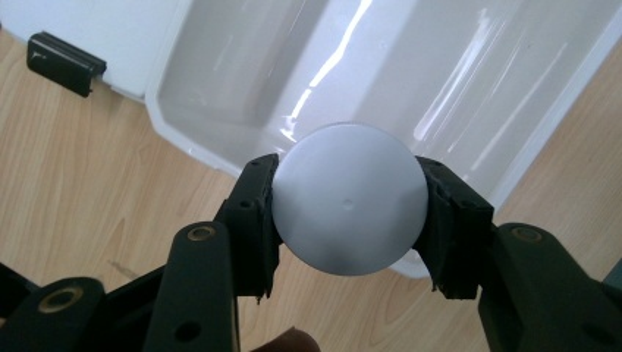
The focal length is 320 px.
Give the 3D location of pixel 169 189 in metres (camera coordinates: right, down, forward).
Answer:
(-0.139, 0.013, 0.311)

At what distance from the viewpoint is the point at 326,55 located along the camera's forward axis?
26.7 cm

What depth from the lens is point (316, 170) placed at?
0.089m

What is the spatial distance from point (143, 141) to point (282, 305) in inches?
8.26

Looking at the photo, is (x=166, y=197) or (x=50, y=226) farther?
(x=50, y=226)

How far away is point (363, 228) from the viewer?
8.9 centimetres

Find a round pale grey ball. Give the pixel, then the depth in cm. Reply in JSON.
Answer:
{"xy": [345, 210], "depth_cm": 8.8}

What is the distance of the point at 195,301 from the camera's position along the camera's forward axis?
0.178 feet

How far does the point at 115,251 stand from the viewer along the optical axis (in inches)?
13.07

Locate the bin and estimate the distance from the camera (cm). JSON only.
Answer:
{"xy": [242, 66], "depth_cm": 25.4}

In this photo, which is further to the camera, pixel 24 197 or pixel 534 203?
pixel 24 197

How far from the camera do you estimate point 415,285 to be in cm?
28.5

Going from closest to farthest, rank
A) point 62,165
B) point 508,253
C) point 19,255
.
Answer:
point 508,253 → point 62,165 → point 19,255

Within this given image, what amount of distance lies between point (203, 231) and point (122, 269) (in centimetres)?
32.4

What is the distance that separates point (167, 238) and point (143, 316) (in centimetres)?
27.8

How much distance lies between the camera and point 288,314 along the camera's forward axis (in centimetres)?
31.0

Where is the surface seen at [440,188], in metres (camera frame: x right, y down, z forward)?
(0.035, 0.003, 0.086)

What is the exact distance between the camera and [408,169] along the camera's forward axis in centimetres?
8.8
